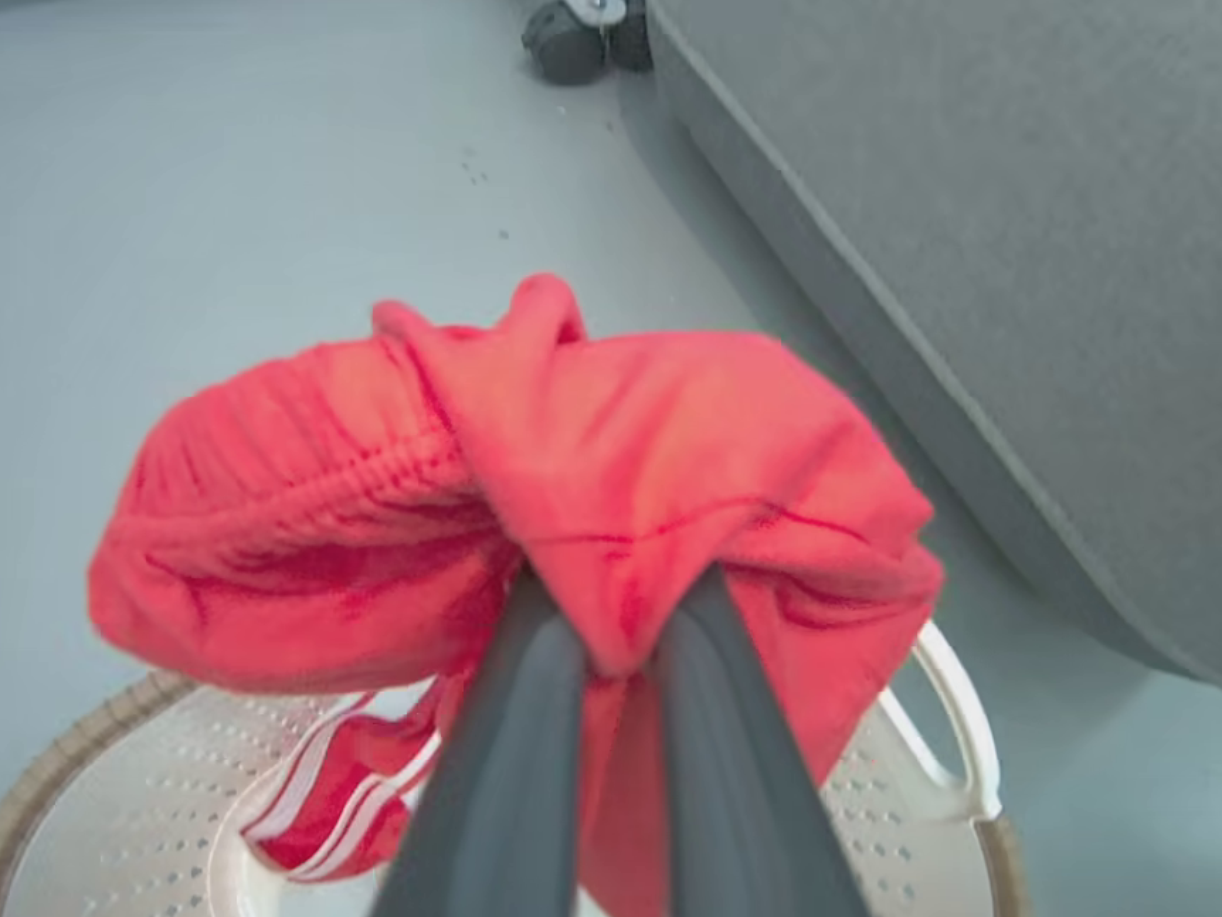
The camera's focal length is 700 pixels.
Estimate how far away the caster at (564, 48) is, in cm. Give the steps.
Real size ≈ 6.6 cm
Endpoints: (527, 21), (598, 73)
Size in the image = √((598 − 527)² + (73 − 21)²) = 88 px
Depth = focal length × real size ÷ size in the image = 700 × 6.6 ÷ 88 = 52.5 cm
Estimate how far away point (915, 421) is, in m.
0.414
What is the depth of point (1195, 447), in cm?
27.2
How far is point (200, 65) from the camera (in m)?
0.492
